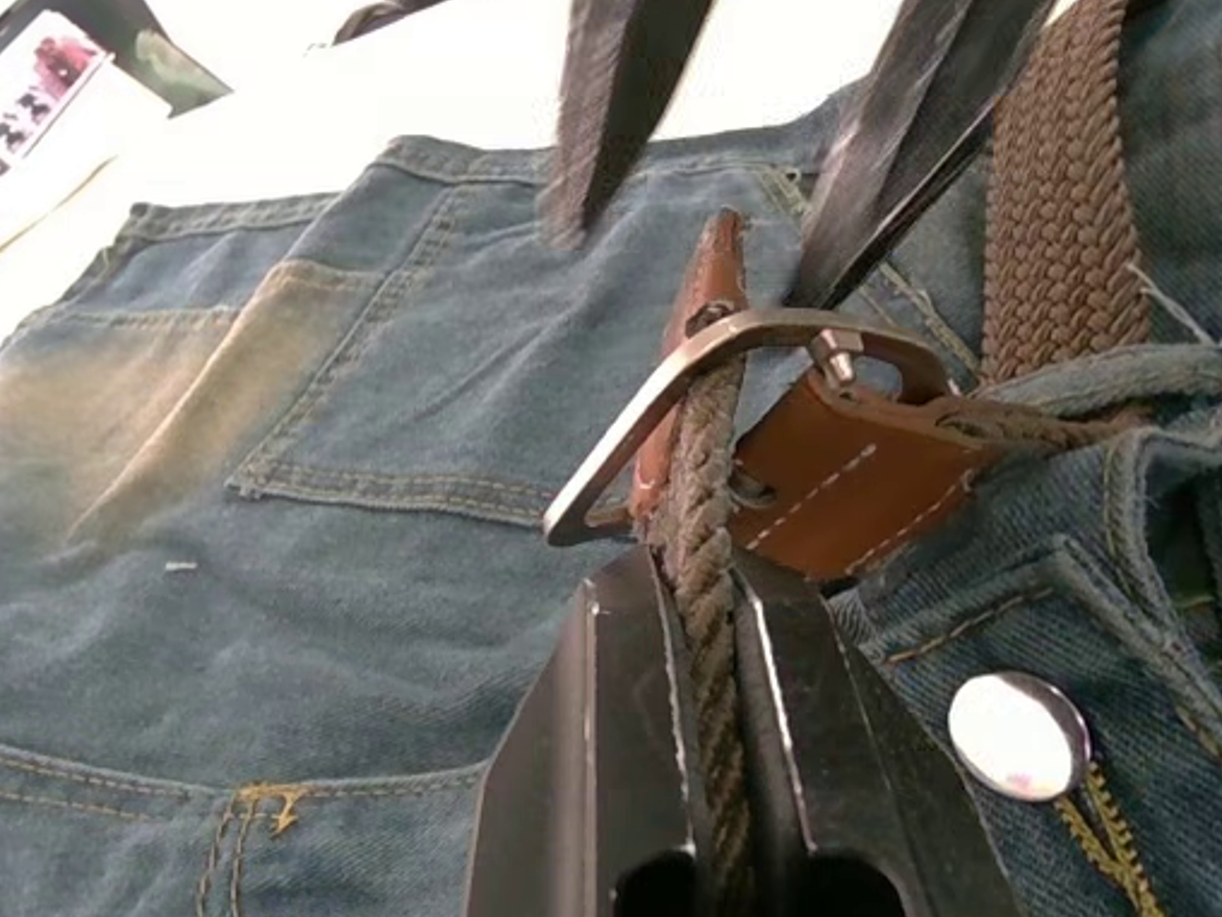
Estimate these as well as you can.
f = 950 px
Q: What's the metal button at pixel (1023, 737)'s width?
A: 0.6 inches
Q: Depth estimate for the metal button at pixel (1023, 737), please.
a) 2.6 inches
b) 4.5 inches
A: b
